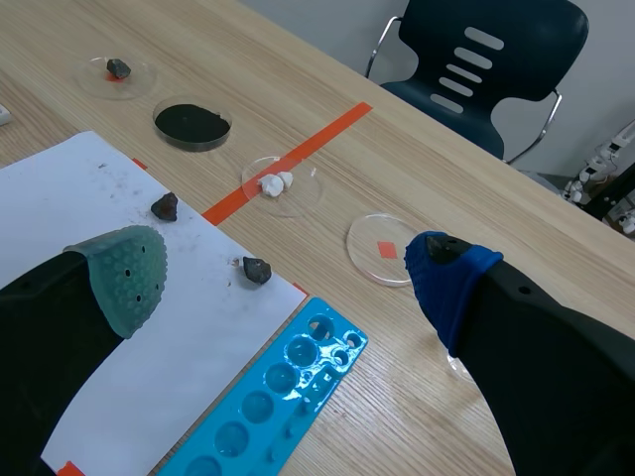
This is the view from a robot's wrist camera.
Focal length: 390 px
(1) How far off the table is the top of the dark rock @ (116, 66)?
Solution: It reaches 0.018 metres.
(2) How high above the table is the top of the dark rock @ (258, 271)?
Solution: It reaches 0.018 metres.
